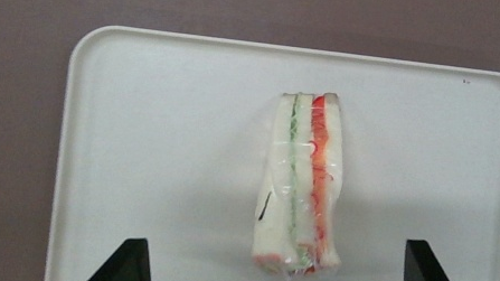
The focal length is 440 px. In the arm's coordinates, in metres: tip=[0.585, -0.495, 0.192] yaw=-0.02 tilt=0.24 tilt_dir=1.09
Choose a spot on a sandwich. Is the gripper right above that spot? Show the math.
Sandwich: pixel (301, 183)
Where the gripper would land: (273, 193)
Error right in the picture ~ 0.018 m
Error up in the picture ~ 0.007 m
Picture right, in the arm's axes = (cos(yaw), sin(yaw)) = (cos(-0.02), sin(-0.02)) = (1.000, -0.020)
Picture up, in the arm's axes = (-sin(yaw), cos(yaw)) = (0.020, 1.000)
Move = error right * picture right + error up * picture up = 0.018 * (1.000, -0.020) + 0.007 * (0.020, 1.000) = (0.018, 0.007) m
New position = tip + move = (0.585, -0.495) + (0.018, 0.007) = (0.603, -0.488) m
Length of the move = sqrt(0.018**2 + 0.007**2) = 0.019 m
Lined up (within 0.02 m)? 0.019 < 0.02, so yes
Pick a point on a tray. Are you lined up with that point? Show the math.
Tray: pixel (154, 123)
Where the gripper would land: (273, 193)
Error right in the picture ~ -0.093 m
Error up in the picture ~ 0.049 m
Picture right, in the arm's axes = (cos(yaw), sin(yaw)) = (cos(-0.02), sin(-0.02)) = (1.000, -0.020)
Picture up, in the arm's axes = (-sin(yaw), cos(yaw)) = (0.020, 1.000)
Move = error right * picture right + error up * picture up = -0.093 * (1.000, -0.020) + 0.049 * (0.020, 1.000) = (-0.092, 0.051) m
New position = tip + move = (0.585, -0.495) + (-0.092, 0.051) = (0.493, -0.444) m
Length of the move = sqrt((-0.092)**2 + 0.051**2) = 0.105 m
Lined up (within 0.02 m)? 0.105 >= 0.02, so no
